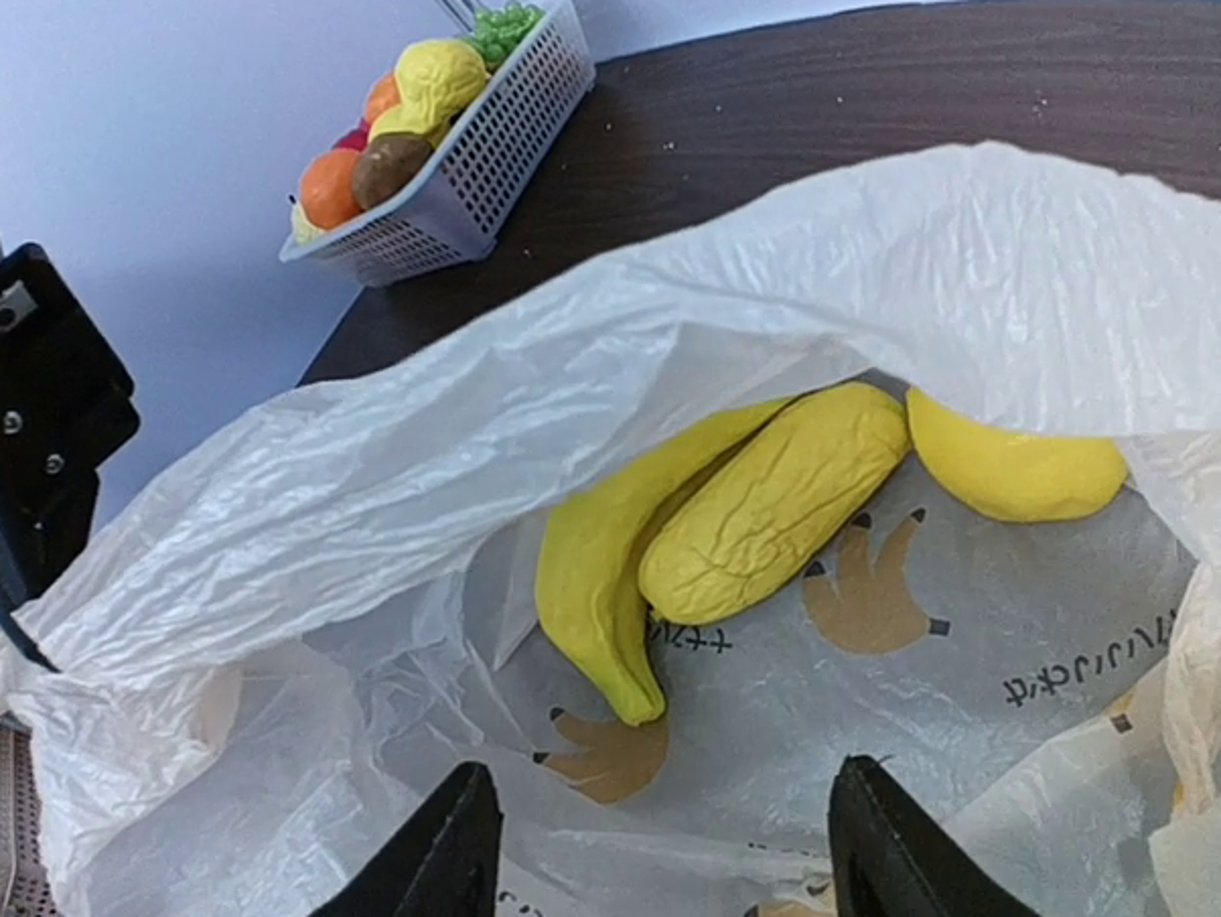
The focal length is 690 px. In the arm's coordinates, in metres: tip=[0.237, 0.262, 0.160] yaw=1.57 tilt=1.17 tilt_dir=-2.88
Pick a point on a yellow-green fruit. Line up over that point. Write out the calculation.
Yellow-green fruit: pixel (775, 504)
Spot straight below the gripper: (895, 834)
Error right in the picture ≈ -0.017 m
Error up in the picture ≈ 0.119 m
Picture right, in the arm's axes = (cos(yaw), sin(yaw)) = (cos(1.57), sin(1.57)) = (0.001, 1.000)
Picture up, in the arm's axes = (-sin(yaw), cos(yaw)) = (-1.000, 0.001)
Move = error right * picture right + error up * picture up = -0.017 * (0.001, 1.000) + 0.119 * (-1.000, 0.001) = (-0.119, -0.017) m
Target = tip + move = (0.237, 0.262) + (-0.119, -0.017) = (0.118, 0.245) m
Distance to move = sqrt((-0.119)^2 + (-0.017)^2) = 0.120 m
Lined up before moving (within 0.02 m)? 0.120 >= 0.02, so no
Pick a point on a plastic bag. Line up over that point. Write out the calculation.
Plastic bag: pixel (437, 479)
Spot straight below the gripper: (895, 834)
Error right in the picture ≈ -0.009 m
Error up in the picture ≈ 0.036 m
Picture right, in the arm's axes = (cos(yaw), sin(yaw)) = (cos(1.57), sin(1.57)) = (0.001, 1.000)
Picture up, in the arm's axes = (-sin(yaw), cos(yaw)) = (-1.000, 0.001)
Move = error right * picture right + error up * picture up = -0.009 * (0.001, 1.000) + 0.036 * (-1.000, 0.001) = (-0.036, -0.009) m
Target = tip + move = (0.237, 0.262) + (-0.036, -0.009) = (0.201, 0.253) m
Distance to move = sqrt((-0.036)^2 + (-0.009)^2) = 0.037 m
Lined up before moving (within 0.02 m)? 0.037 >= 0.02, so no
